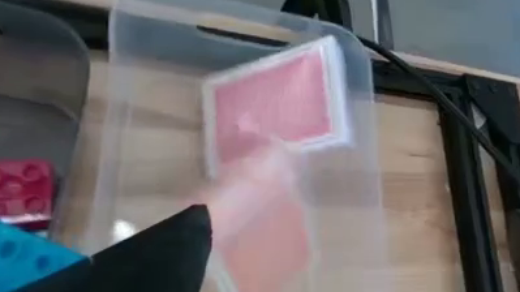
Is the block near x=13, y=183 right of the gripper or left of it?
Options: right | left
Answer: left
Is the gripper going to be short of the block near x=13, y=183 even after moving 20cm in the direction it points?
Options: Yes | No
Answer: No
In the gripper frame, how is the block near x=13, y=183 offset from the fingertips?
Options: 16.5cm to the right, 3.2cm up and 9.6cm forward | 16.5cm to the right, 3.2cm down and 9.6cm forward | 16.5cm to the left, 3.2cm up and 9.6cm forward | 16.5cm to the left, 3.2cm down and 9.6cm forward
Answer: 16.5cm to the left, 3.2cm down and 9.6cm forward
